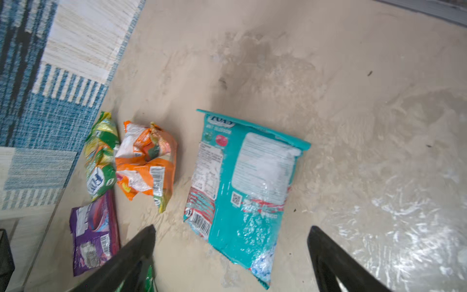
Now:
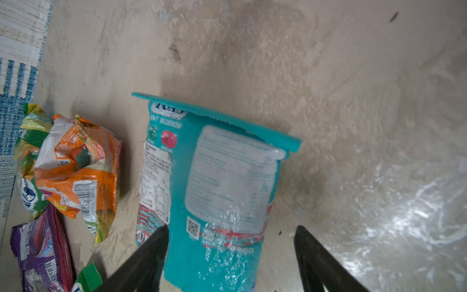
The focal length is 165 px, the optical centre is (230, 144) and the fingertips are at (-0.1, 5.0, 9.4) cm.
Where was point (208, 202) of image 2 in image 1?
[249, 180]
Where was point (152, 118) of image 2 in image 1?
[208, 127]
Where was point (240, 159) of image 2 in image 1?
[271, 154]
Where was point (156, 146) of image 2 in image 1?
[211, 145]
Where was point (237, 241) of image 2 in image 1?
[266, 208]
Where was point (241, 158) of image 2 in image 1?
[272, 153]
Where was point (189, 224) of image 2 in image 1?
[233, 196]
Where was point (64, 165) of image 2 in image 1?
[138, 156]
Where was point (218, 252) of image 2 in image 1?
[253, 216]
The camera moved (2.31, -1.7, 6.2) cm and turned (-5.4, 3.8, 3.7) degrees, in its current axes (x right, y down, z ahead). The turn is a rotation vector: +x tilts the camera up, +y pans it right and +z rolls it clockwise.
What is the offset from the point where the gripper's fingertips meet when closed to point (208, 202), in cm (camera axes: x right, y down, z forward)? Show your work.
In image 1: (249, 180)
Lens distortion: small
Without the rotation = (249, 180) rotated by (5.4, -3.8, -3.7) degrees = (240, 163)
Disparity in y = 163 − 202 = -39 px
Pixels from centre = 163 − 144 = 19 px
Depth = (focal length × move down − pixels from centre × move ahead) ÷ disparity = (165 × (-1.7) − 19 × 6.2) ÷ (-39) = (-280.5 − 117.8) ÷ (-39) = -398.3 ÷ (-39) = 10.2 cm
Right of the camera ≈ -1.4 cm
Down from the camera ≈ 3.4 cm
Offset = (right, down, depth) − fingertips = (-1.4, 3.4, 10.2) − (-0.1, 5.0, 9.4) = (-1.3, -1.6, 0.8) cm
Would closing now pinch that exact spot? maybe
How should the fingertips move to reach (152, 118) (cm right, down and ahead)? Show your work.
In image 1: (208, 127)
Lens distortion: small
Without the rotation = (208, 127) rotated by (5.4, -3.8, -3.7) degrees = (195, 113)
Disparity in x = 195 − 152 = 43 px
Pixels from centre = 195 − 230 = -35 px
Depth = (focal length × move right − pixels from centre × move ahead) ÷ disparity = (165 × 2.31 − (-35) × 6.2) ÷ 43 = (381.15 − (-217)) ÷ 43 = 598.15 ÷ 43 = 13.9 cm
Right of the camera ≈ -6.6 cm
Down from the camera ≈ -2.0 cm
Offset = (right, down, depth) − fingertips = (-6.6, -2.0, 13.9) − (-0.1, 5.0, 9.4) = (-6.5, -7.0, 4.5) cm
Would closing now pinch that exact spot? no
